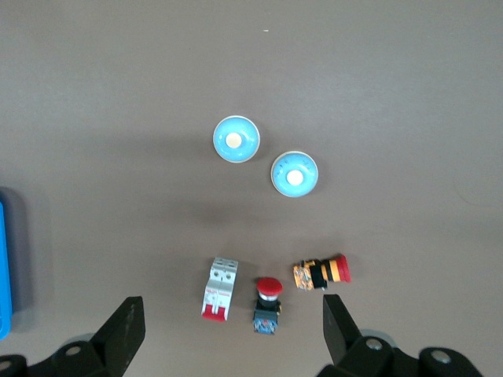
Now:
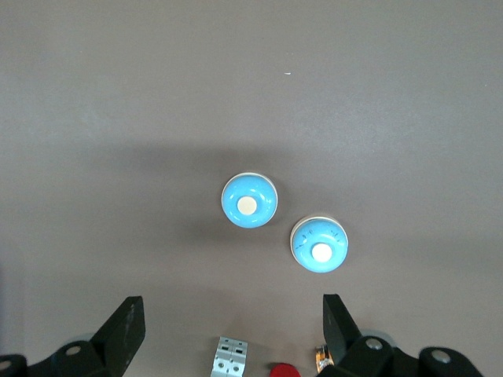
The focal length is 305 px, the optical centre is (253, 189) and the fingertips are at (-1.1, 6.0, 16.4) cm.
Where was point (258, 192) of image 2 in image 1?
[243, 129]
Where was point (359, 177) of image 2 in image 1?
[326, 118]
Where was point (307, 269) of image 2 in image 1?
[284, 194]
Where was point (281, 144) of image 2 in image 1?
[262, 91]
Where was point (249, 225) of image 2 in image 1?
[236, 159]
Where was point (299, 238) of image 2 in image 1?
[277, 167]
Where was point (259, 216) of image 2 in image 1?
[244, 150]
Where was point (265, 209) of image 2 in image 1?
[249, 145]
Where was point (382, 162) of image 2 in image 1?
[345, 104]
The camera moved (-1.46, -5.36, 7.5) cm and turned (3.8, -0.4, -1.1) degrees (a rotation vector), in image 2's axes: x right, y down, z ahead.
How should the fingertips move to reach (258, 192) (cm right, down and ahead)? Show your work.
In image 1: (243, 129)
Lens distortion: small
With the camera's turn undone = (243, 129) rotated by (-3.8, 0.4, 1.1) degrees = (246, 150)
Disparity in y = 150 − 192 = -42 px
Pixels from centre = 150 − 189 = -39 px
Depth = (focal length × move down − pixels from centre × move ahead) / disparity = (305 × (-5.36) − (-39) × 7.5) / (-42) = (-1634.8 − (-292.5)) / (-42) = -1342.3 / (-42) = 32.0 cm
Right of the camera = (x − centre x) × depth / focal length = (258 − 253) × 32.0 / 305 = 0.5 cm
Down from the camera = (y − centre y) × depth / focal length = (192 − 189) × 32.0 / 305 = 0.3 cm
From the fingertips = (right, down, depth) − fingertips = (0.5, 0.3, 32.0) − (-1.1, 6.0, 16.4) = (1.6, -5.7, 15.6) cm
Between the fingers? no
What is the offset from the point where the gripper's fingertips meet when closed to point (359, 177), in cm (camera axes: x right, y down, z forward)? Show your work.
In image 1: (326, 118)
Lens distortion: small
With the camera's turn undone = (326, 118) rotated by (-3.8, 0.4, 1.1) degrees = (328, 140)
Disparity in y = 140 − 177 = -37 px
Pixels from centre = 140 − 189 = -49 px
Depth = (focal length × move down − pixels from centre × move ahead) / disparity = (305 × (-5.36) − (-49) × 7.5) / (-37) = (-1634.8 − (-367.5)) / (-37) = -1267.3 / (-37) = 34.3 cm
Right of the camera = (x − centre x) × depth / focal length = (359 − 253) × 34.3 / 305 = 11.9 cm
Down from the camera = (y − centre y) × depth / focal length = (177 − 189) × 34.3 / 305 = -1.3 cm
From the fingertips = (right, down, depth) − fingertips = (11.9, -1.3, 34.3) − (-1.1, 6.0, 16.4) = (13.0, -7.3, 17.9) cm
Between the fingers? no
